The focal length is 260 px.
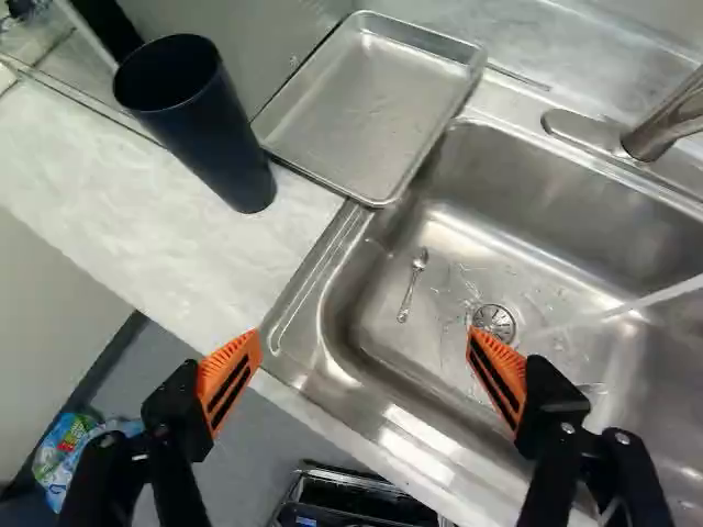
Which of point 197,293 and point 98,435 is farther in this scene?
point 98,435

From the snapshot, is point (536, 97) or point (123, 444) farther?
point (536, 97)

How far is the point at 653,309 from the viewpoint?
43.7 cm

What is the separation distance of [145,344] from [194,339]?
1.14 meters

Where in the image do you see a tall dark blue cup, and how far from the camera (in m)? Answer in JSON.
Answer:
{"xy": [205, 124], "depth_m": 0.207}

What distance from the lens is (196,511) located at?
0.256ft

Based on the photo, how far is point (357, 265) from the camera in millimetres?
340

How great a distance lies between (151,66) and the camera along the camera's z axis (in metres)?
0.21

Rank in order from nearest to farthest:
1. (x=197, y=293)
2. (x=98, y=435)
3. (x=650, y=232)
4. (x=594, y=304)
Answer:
(x=197, y=293) < (x=650, y=232) < (x=594, y=304) < (x=98, y=435)

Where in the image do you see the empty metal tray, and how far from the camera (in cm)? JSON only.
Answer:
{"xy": [358, 111], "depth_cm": 38.1}

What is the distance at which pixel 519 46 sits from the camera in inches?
14.61

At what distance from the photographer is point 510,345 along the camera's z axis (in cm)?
47.7

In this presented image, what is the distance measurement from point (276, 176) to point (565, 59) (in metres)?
0.44

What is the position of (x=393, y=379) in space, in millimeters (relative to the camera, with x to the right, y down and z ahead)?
(57, 176, 442)

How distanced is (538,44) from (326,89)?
0.31 metres

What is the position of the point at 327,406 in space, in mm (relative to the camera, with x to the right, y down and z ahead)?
(-34, 140, 278)

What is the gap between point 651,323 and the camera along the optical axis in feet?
1.43

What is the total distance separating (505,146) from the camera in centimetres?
38.3

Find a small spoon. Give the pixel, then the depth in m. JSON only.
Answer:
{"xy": [413, 286], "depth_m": 0.511}

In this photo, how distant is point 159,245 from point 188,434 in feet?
1.04

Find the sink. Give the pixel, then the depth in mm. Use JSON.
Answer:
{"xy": [527, 219], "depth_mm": 458}
